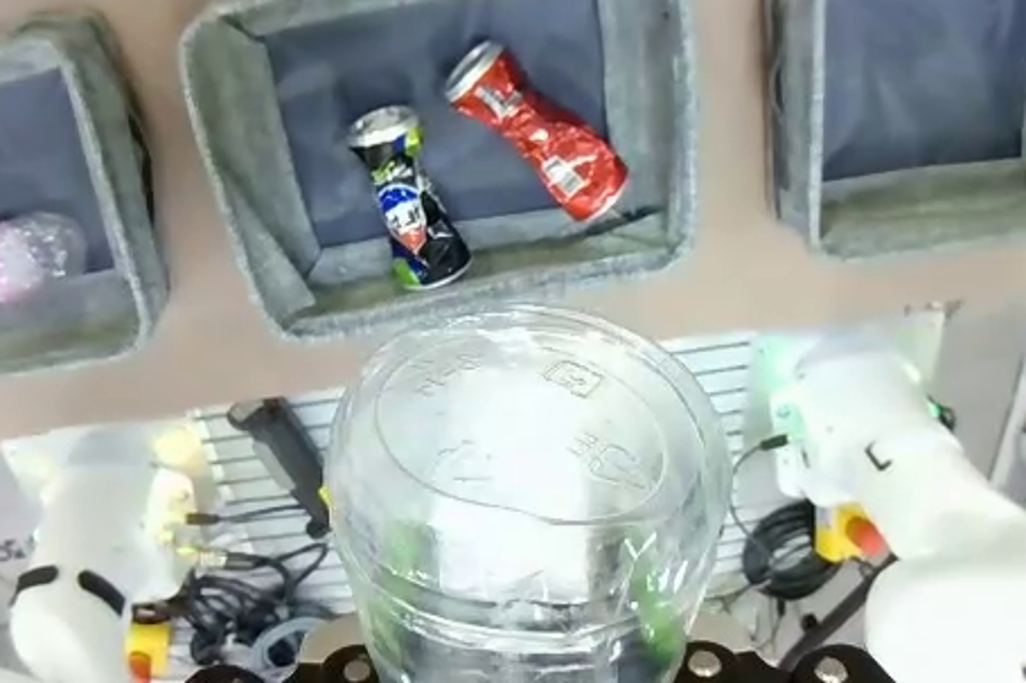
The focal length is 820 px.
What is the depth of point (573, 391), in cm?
10.7
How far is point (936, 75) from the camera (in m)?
0.516
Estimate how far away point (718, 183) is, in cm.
56.6
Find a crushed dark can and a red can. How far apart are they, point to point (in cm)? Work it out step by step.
Crushed dark can: pixel (429, 253), depth ≈ 51.8 cm
Red can: pixel (580, 170), depth ≈ 50.3 cm
Offset in the image plane ≈ 10.9 cm
Depth offset = 51.8 − 50.3 = 1.5 cm
Distance = √(offset in the image plane² + depth offset²) = √(10.9² + 1.5²) = 11.0 cm
